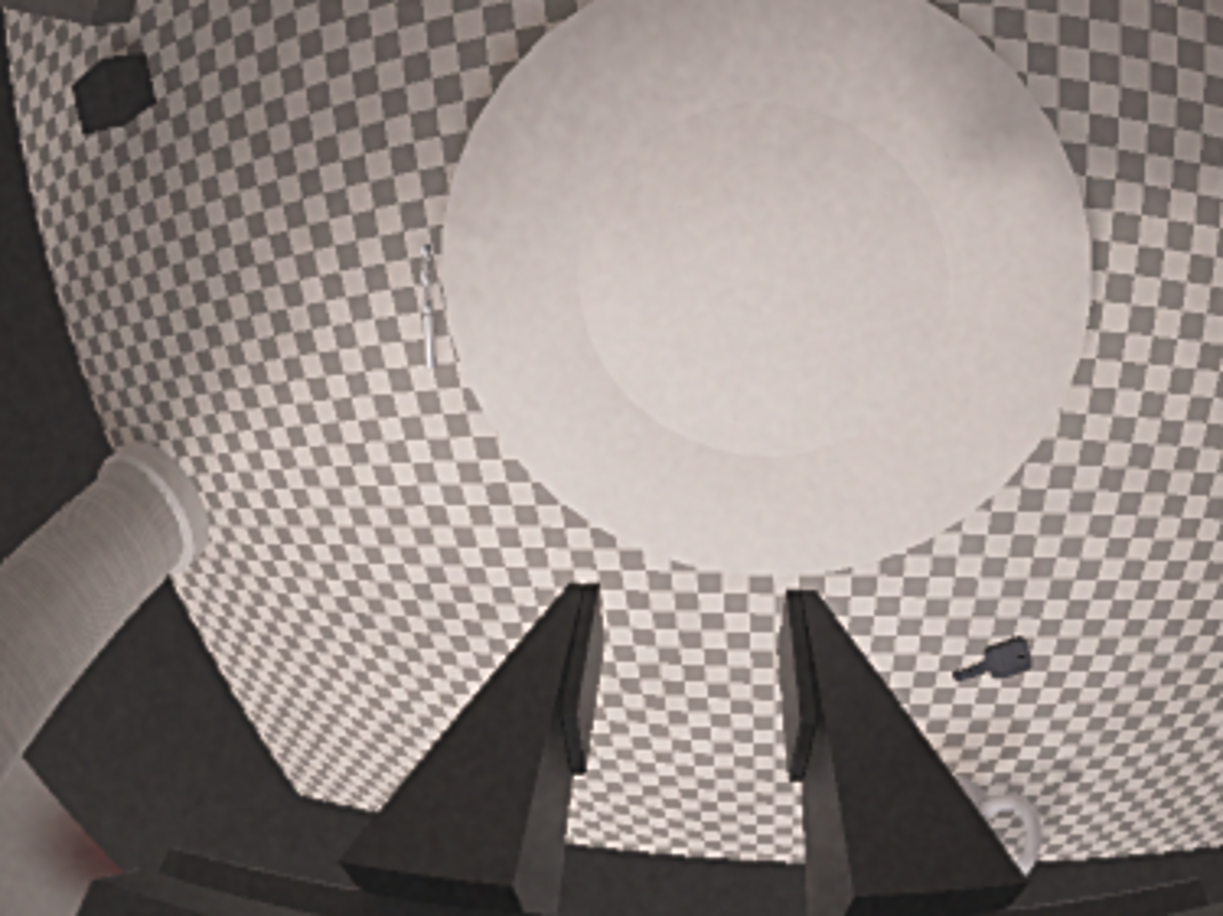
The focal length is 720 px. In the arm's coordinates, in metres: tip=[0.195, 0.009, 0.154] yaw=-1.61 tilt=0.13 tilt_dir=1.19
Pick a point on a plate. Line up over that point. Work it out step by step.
Plate: at (768, 265)
Where the gripper would land: (761, 307)
Gap right in the image ≈ 0.001 m
Gap up in the image ≈ 0.017 m
Image right, in the arm's axes = (cos(yaw), sin(yaw)) = (cos(-1.61), sin(-1.61)) = (-0.039, -0.999)
Image up, in the arm's axes = (-sin(yaw), cos(yaw)) = (0.999, -0.039)
Move = gap right · image right + gap up · image up = 0.001 · (-0.039, -0.999) + 0.017 · (0.999, -0.039) = (0.017, -0.002) m
Goal = tip + move = (0.195, 0.009) + (0.017, -0.002) = (0.212, 0.007) m
Distance to move = √(0.017² + (-0.002)²) = 0.017 m
Already lined up (within 0.02 m)? 0.017 < 0.02, so yes
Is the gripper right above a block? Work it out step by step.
Block: at (112, 92)
Where the gripper would land: (761, 307)
Gap right in the image ≈ -0.296 m
Gap up in the image ≈ 0.121 m
Image right, in the arm's axes = (cos(yaw), sin(yaw)) = (cos(-1.61), sin(-1.61)) = (-0.039, -0.999)
Image up, in the arm's axes = (-sin(yaw), cos(yaw)) = (0.999, -0.039)
Move = gap right · image right + gap up · image up = -0.296 · (-0.039, -0.999) + 0.121 · (0.999, -0.039) = (0.132, 0.291) m
Goal = tip + move = (0.195, 0.009) + (0.132, 0.291) = (0.327, 0.300) m
Distance to move = √(0.132² + 0.291²) = 0.320 m
Lined up (within 0.02 m)? 0.320 ≥ 0.02, so no
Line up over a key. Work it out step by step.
Key: at (999, 660)
Where the gripper would land: (761, 307)
Gap right in the image ≈ 0.139 m
Gap up in the image ≈ -0.166 m
Image right, in the arm's axes = (cos(yaw), sin(yaw)) = (cos(-1.61), sin(-1.61)) = (-0.039, -0.999)
Image up, in the arm's axes = (-sin(yaw), cos(yaw)) = (0.999, -0.039)
Move = gap right · image right + gap up · image up = 0.139 · (-0.039, -0.999) + (-0.166) · (0.999, -0.039) = (-0.171, -0.132) m
Goal = tip + move = (0.195, 0.009) + (-0.171, -0.132) = (0.024, -0.123) m
Distance to move = √((-0.171)² + (-0.132)²) = 0.216 m
Already lined up (within 0.02 m)? 0.216 ≥ 0.02, so no
